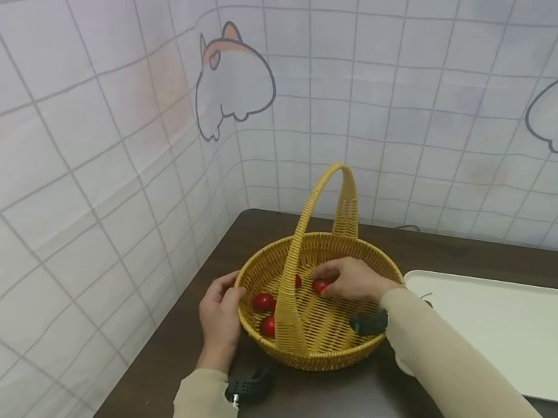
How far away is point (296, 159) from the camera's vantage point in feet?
2.439

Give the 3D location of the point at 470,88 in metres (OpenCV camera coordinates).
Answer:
(0.293, -0.206, 0.541)

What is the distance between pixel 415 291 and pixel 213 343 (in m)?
0.339

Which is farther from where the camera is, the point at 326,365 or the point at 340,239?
the point at 340,239

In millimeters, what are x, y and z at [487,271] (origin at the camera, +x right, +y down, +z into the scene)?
(444, 147, 724)

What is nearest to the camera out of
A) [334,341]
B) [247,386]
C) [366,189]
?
[247,386]

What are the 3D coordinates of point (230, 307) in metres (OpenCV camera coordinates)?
(-0.064, 0.148, 0.508)

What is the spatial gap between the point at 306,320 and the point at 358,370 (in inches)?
4.62

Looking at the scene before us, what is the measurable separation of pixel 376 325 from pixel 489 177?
0.387 metres

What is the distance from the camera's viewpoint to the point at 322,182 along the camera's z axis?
0.405 metres

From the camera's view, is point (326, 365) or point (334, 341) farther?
point (334, 341)

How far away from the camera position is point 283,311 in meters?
0.394

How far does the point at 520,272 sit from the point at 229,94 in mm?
686

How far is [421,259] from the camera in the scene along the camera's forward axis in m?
0.798

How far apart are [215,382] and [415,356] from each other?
251 millimetres

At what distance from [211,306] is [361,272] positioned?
8.59 inches

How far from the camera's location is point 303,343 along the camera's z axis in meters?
0.435

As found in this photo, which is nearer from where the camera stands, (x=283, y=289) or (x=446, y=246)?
(x=283, y=289)

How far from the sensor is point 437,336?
379mm

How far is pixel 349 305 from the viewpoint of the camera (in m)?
0.596

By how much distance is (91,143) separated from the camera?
0.389m

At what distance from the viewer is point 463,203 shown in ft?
2.240

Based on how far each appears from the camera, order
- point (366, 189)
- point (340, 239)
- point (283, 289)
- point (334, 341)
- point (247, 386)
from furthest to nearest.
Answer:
point (366, 189), point (340, 239), point (334, 341), point (247, 386), point (283, 289)
